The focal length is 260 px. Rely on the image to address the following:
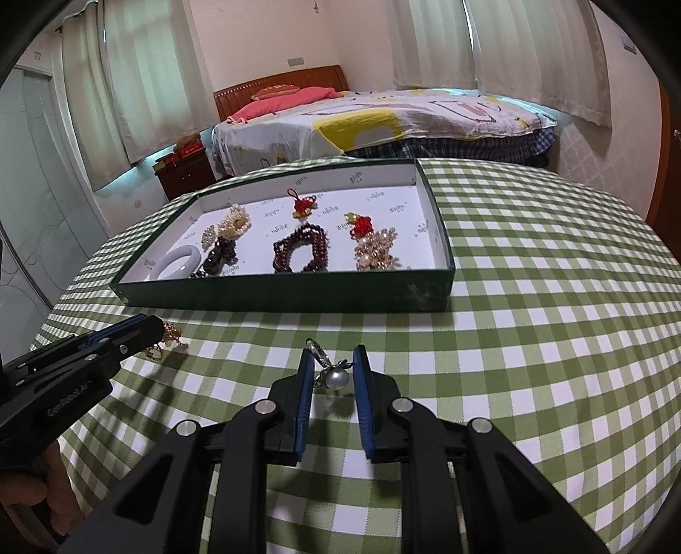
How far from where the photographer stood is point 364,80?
1.90m

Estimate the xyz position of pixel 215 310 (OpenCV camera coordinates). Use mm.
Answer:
(-95, 14, 197)

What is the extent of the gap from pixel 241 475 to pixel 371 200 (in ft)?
0.92

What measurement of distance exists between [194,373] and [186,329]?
48 millimetres

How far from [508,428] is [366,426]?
0.278ft

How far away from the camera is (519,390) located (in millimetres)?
106

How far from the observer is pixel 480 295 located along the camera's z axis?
0.516ft

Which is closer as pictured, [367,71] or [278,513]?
[278,513]

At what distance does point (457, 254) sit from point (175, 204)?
53.1 cm

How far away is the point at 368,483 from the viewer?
94 millimetres

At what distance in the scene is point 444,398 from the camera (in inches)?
4.56

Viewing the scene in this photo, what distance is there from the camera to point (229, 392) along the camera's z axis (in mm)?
141

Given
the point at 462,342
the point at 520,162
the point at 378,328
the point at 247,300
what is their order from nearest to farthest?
the point at 462,342, the point at 378,328, the point at 247,300, the point at 520,162

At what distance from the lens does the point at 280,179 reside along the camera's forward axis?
1.046 ft

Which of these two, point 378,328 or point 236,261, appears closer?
point 378,328

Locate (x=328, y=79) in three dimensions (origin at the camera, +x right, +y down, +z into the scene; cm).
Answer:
(-3.4, -221.3, 204.0)

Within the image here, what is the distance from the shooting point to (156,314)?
8.26 inches

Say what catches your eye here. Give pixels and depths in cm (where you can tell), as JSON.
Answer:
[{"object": "silver pearl charm", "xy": [336, 377], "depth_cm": 12.1}, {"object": "chain", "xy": [170, 336]}]
